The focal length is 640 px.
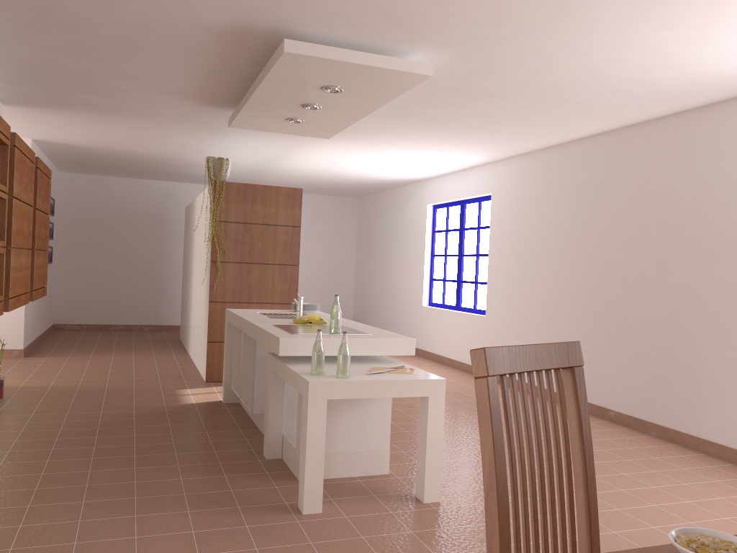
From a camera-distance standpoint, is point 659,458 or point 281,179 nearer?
point 659,458

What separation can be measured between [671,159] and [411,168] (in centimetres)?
370

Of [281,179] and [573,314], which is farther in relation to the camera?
[281,179]

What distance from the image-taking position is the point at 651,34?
336 centimetres

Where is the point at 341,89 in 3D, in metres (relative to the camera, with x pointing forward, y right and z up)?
(4.14, -0.17, 1.21)

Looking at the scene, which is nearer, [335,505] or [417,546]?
[417,546]

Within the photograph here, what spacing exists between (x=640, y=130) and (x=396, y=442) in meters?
3.21

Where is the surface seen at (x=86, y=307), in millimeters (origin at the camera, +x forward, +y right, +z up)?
(10262, -4542, -503)

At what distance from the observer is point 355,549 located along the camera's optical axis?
8.96 feet

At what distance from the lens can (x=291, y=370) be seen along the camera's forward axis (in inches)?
135

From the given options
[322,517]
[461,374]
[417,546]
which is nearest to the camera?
[417,546]

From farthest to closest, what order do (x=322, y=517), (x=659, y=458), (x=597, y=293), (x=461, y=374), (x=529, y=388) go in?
(x=461, y=374) > (x=597, y=293) > (x=659, y=458) > (x=322, y=517) > (x=529, y=388)

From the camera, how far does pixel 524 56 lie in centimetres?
378

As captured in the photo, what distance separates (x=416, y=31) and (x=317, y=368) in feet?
6.18

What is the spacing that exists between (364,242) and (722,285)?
7424 millimetres

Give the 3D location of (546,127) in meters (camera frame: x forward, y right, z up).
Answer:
(5.54, 1.54, 1.30)

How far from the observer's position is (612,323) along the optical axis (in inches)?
215

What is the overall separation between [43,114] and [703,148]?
567 cm

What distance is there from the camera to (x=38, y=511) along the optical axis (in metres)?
2.97

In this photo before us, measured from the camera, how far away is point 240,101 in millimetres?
5152

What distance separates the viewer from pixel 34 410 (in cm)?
489

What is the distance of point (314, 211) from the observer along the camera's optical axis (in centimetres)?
1153

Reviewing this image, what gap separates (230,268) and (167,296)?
15.6ft
